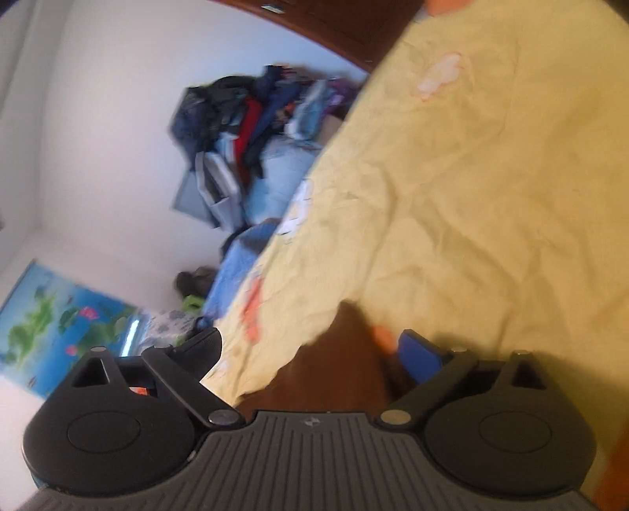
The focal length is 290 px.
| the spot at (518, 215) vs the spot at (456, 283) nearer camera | The spot at (518, 215) |
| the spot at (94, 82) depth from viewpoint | 1.52 m |
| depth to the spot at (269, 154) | 1.67 m |
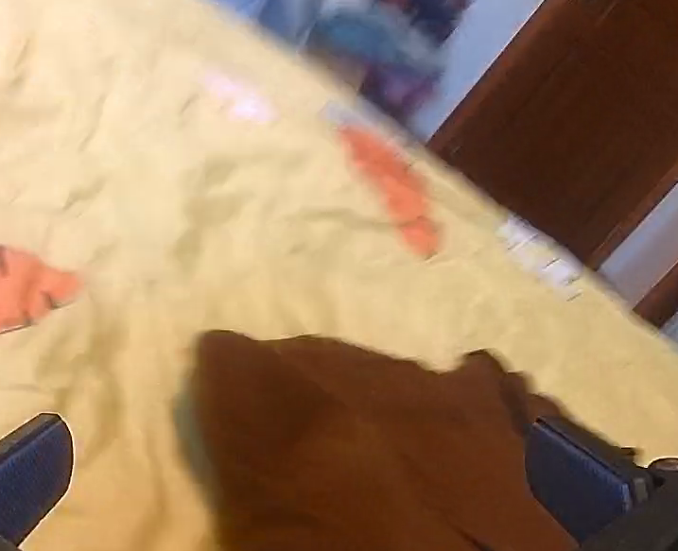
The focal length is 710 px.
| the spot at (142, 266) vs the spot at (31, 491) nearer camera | The spot at (31, 491) |
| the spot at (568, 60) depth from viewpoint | 2.31 m |
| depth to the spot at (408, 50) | 1.96 m |
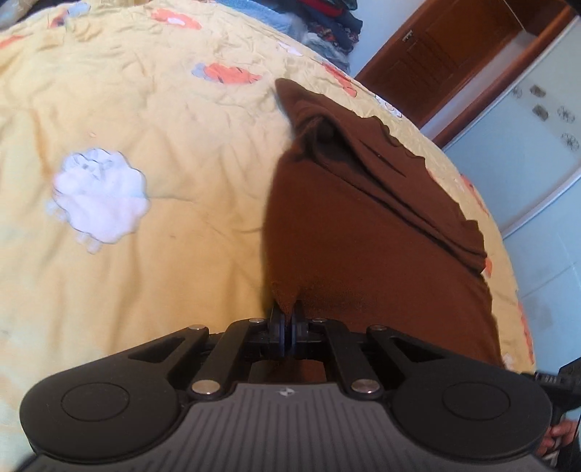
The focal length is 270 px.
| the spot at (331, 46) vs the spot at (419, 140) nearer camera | The spot at (419, 140) |
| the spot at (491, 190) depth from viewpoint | 1.06 m |
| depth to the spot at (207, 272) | 0.15 m |
